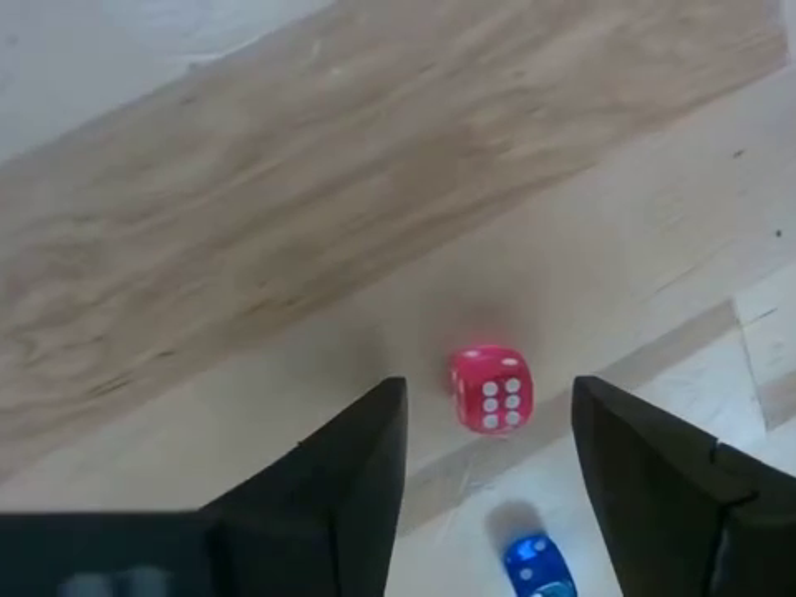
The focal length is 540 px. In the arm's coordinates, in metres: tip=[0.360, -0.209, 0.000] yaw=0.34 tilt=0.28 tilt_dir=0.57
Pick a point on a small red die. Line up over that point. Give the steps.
Small red die: pixel (491, 390)
Going straight down, the gripper lands at: (497, 397)
Offset right in the image ≈ -0.003 m
Offset up in the image ≈ 0.003 m
Image right, in the arm's axes = (cos(yaw), sin(yaw)) = (cos(0.34), sin(0.34)) = (0.943, 0.333)
Image up, in the arm's axes = (-sin(yaw), cos(yaw)) = (-0.333, 0.943)
Move = offset right × image right + offset up × image up = -0.003 × (0.943, 0.333) + 0.003 × (-0.333, 0.943) = (-0.004, 0.002) m
New position = tip + move = (0.360, -0.209) + (-0.004, 0.002) = (0.356, -0.207) m
Length of the move = √((-0.004)² + 0.002²) = 0.004 m
Lined up before the move (within 0.02 m)? 0.004 < 0.02, so yes
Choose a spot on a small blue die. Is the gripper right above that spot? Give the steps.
Small blue die: pixel (531, 564)
Going straight down, the gripper lands at: (497, 397)
Offset right in the image ≈ 0.010 m
Offset up in the image ≈ -0.046 m
Image right, in the arm's axes = (cos(yaw), sin(yaw)) = (cos(0.34), sin(0.34)) = (0.943, 0.333)
Image up, in the arm's axes = (-sin(yaw), cos(yaw)) = (-0.333, 0.943)
Move = offset right × image right + offset up × image up = 0.010 × (0.943, 0.333) + (-0.046) × (-0.333, 0.943) = (0.025, -0.040) m
New position = tip + move = (0.360, -0.209) + (0.025, -0.040) = (0.385, -0.249) m
Length of the move = √(0.025² + (-0.040)²) = 0.047 m
Lined up (within 0.02 m)? 0.047 ≥ 0.02, so no
